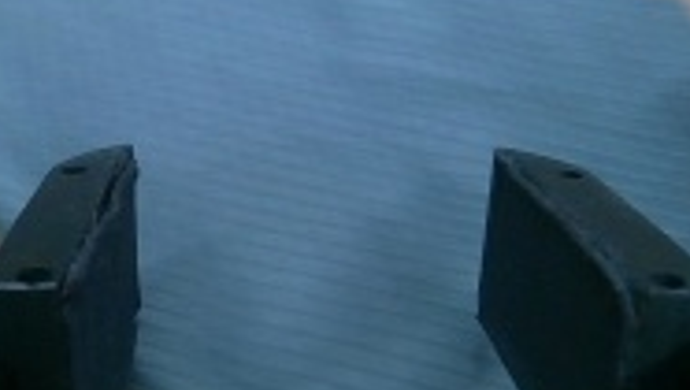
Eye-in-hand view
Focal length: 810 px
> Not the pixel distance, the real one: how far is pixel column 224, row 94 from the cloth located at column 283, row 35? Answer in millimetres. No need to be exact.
That's roughly 17 mm.
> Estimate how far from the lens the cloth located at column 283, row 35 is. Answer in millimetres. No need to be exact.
Estimated at 142 mm.
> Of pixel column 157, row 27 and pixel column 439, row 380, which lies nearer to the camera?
Looks like pixel column 439, row 380.
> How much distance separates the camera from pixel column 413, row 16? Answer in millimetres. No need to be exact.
Estimated at 149 mm.
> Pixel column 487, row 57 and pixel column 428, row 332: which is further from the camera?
Pixel column 487, row 57 is deeper.
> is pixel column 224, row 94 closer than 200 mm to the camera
yep
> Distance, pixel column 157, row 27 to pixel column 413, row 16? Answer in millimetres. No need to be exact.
Just about 46 mm.
